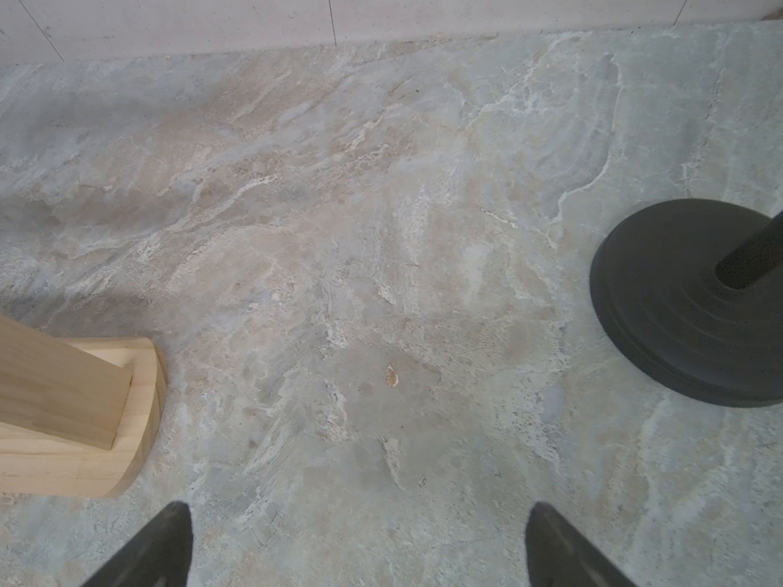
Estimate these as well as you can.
The black microphone stand at x=716, y=305 lies ahead of the gripper tips, along the gripper axis, by 11.3 cm.
To reach the black microphone stand at x=716, y=305, the hand has to go right.
